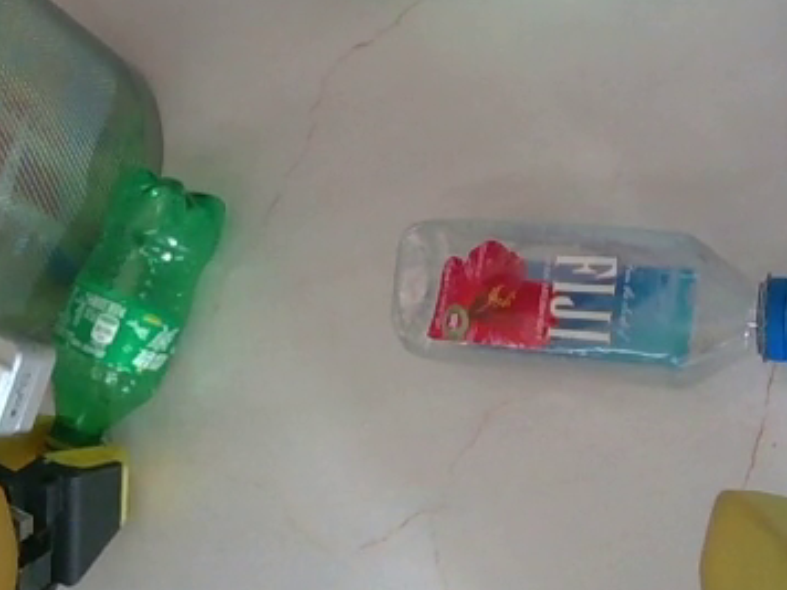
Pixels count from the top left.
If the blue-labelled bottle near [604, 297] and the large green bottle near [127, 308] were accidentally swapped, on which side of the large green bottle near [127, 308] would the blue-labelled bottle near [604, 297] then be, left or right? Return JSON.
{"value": "left"}
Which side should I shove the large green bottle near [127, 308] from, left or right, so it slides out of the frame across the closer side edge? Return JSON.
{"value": "right"}
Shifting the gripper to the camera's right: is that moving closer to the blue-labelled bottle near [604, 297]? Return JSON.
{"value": "yes"}
